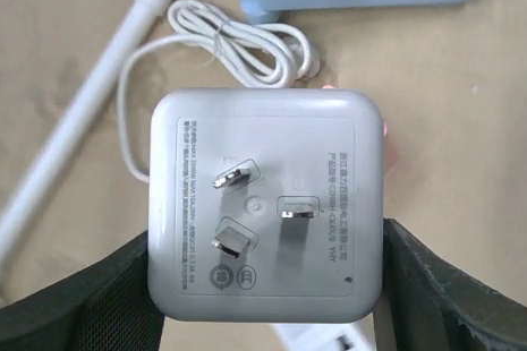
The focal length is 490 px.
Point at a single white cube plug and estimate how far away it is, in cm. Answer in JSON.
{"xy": [265, 153], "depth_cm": 11.6}
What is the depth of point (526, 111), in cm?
35.4
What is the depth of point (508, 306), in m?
0.082
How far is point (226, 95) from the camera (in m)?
0.118
